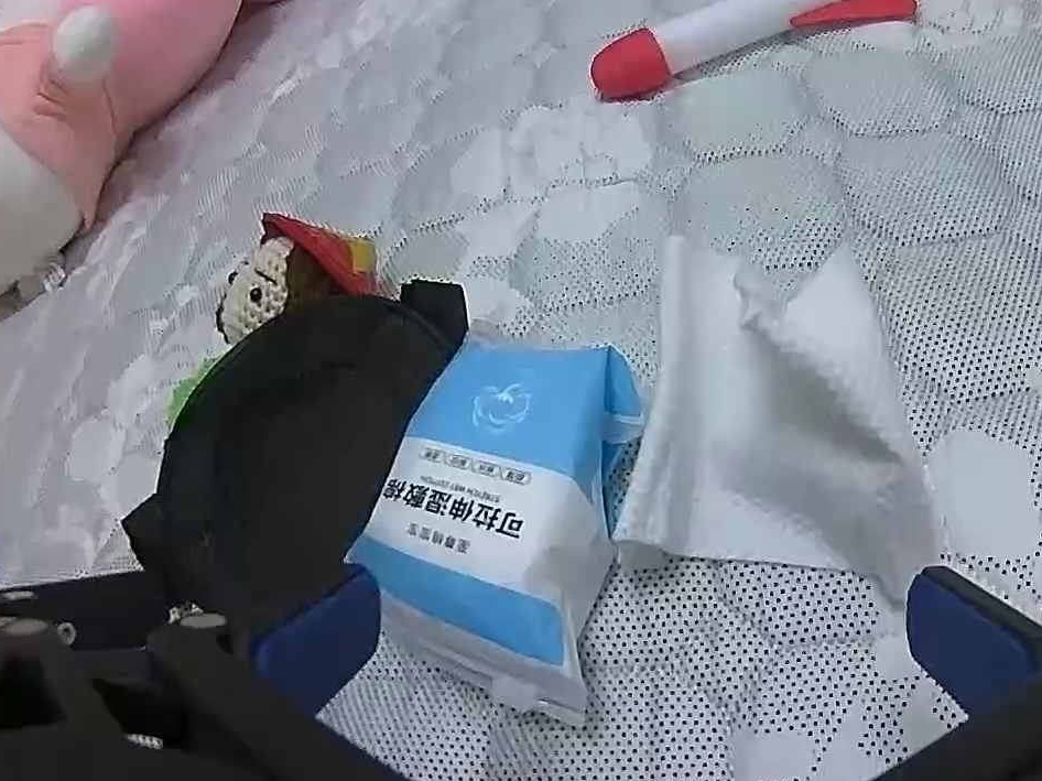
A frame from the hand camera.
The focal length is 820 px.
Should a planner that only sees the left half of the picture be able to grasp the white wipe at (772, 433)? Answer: no
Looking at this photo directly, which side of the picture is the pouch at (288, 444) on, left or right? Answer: left
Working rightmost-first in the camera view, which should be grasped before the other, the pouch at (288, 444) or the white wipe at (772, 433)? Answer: the white wipe
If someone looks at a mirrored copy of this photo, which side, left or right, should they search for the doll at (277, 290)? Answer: right
